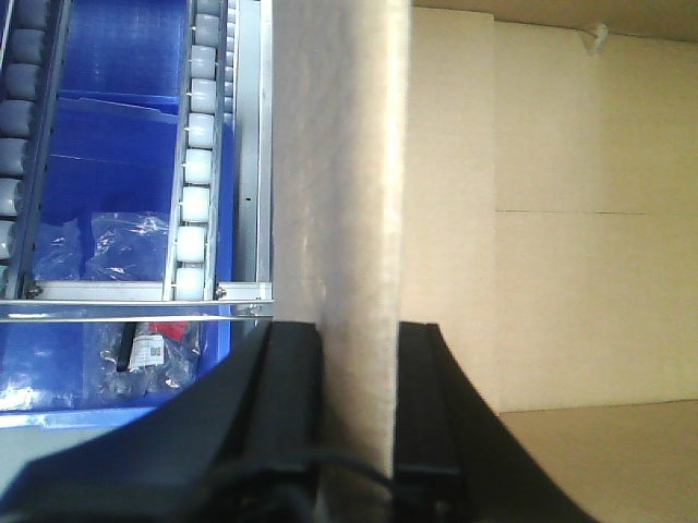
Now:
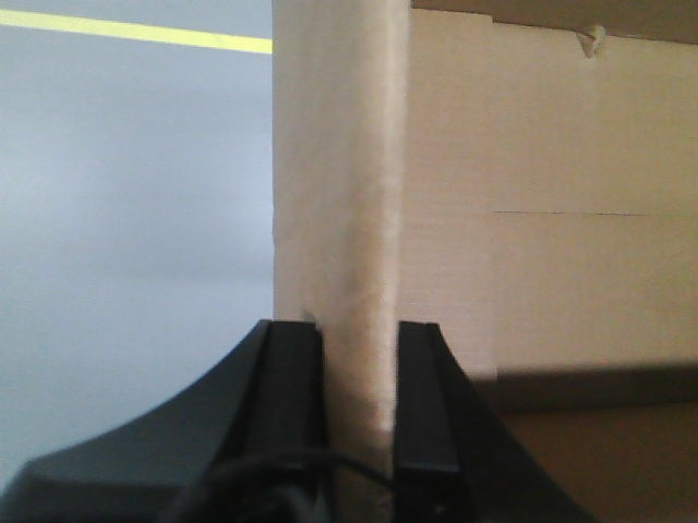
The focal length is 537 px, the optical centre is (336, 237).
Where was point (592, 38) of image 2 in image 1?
[594, 36]
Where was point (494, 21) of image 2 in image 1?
[495, 19]
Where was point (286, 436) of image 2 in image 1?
on the gripper
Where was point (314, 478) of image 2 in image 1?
on the gripper
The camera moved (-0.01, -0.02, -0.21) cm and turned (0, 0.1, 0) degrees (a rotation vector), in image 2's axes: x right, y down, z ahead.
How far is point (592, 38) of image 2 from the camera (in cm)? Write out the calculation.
Match in image 1: (594, 36)
Lens distortion: small
With the camera's turn undone = (594, 36) rotated by (0, -0.1, 0) degrees = (593, 36)
Parallax in y = 36 - 38 = -2 px, too small to triangulate
Depth ≈ 35.8 cm
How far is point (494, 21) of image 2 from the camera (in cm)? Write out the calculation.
Match in image 1: (495, 19)
Lens distortion: small
With the camera's turn undone = (495, 19) rotated by (0, -0.1, 0) degrees = (494, 19)
Parallax in y = 19 - 21 = -2 px, too small to triangulate
Depth ≈ 34.2 cm
